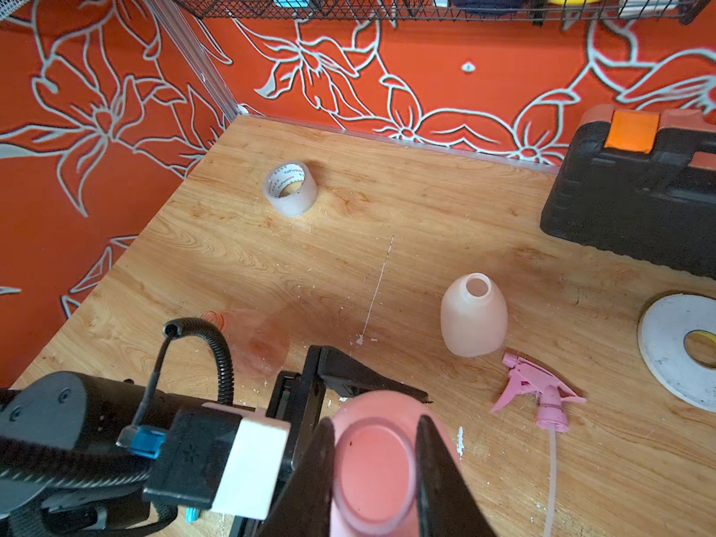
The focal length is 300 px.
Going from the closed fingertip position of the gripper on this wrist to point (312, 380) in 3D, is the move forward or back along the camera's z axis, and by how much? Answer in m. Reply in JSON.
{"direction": "forward", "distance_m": 0.125}

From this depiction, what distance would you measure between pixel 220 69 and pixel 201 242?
0.412 meters

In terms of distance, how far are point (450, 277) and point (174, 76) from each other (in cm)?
74.5

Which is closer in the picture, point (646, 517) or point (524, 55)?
point (646, 517)

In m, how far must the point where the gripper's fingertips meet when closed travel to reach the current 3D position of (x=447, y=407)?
0.319

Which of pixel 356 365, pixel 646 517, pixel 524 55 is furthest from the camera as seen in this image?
pixel 524 55

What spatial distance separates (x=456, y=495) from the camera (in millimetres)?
62

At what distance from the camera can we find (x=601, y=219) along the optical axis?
34.3 centimetres

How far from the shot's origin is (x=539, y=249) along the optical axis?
429mm

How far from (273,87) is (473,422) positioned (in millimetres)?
736

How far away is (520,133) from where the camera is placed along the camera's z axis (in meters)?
0.487

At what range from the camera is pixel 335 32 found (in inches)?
20.21

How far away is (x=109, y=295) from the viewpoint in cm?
62.6

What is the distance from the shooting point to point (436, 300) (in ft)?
1.440

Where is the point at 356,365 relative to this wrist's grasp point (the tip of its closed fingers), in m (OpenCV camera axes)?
(-0.007, 0.020, 0.134)

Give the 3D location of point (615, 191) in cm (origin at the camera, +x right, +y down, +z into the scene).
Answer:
(27.0, -7.5, 29.5)

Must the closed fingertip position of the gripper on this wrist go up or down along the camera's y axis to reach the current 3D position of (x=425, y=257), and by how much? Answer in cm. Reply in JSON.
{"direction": "up", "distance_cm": 6.6}

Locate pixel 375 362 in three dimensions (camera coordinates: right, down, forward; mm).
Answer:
(26, 122, 423)

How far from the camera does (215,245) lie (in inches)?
24.04

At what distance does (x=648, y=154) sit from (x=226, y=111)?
2.899 ft

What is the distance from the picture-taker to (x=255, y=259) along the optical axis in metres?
0.566

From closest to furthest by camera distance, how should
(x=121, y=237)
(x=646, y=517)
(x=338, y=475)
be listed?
(x=338, y=475)
(x=646, y=517)
(x=121, y=237)

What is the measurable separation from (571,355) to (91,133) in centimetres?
89.8

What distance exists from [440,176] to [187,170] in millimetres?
644

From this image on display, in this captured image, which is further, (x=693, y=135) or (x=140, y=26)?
(x=140, y=26)

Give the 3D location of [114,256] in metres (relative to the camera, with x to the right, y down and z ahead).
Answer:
(-0.548, -0.026, 0.715)

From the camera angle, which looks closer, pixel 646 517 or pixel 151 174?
pixel 646 517
